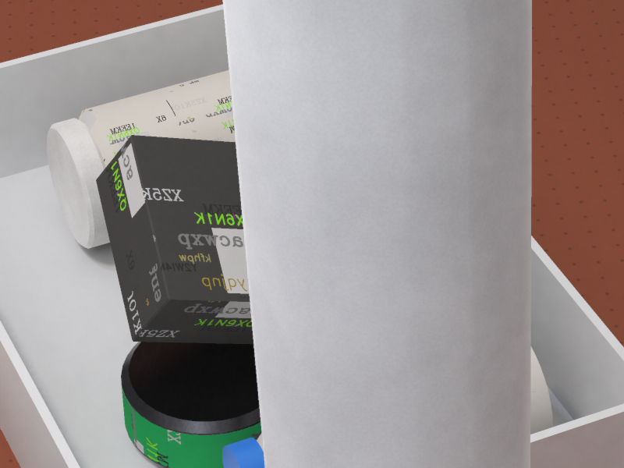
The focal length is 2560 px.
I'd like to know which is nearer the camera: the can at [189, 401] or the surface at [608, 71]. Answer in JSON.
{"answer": "can at [189, 401]"}

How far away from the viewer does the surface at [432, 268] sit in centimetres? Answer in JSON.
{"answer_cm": 68}

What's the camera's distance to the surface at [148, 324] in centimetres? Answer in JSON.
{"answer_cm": 119}

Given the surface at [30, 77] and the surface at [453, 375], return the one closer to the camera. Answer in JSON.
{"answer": "surface at [453, 375]"}

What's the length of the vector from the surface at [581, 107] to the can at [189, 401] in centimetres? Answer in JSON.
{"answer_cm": 35}

